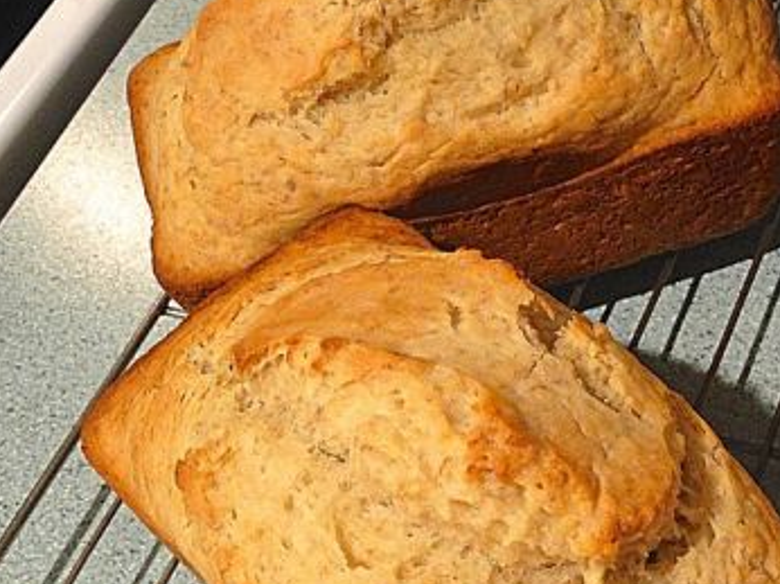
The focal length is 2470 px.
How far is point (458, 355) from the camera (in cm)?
49.3
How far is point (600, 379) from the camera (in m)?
0.51
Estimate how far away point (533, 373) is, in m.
0.50
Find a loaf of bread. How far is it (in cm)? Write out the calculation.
Pixel: (472, 80)
Endpoints: (134, 125), (774, 43)
Apparent size = sqrt((774 - 134)^2 + (125 - 43)^2) = 645 px
True size: about 14.5 cm
Distance = focal length * true size / apparent size = 2470 * 14.5 / 645 = 55.5 cm
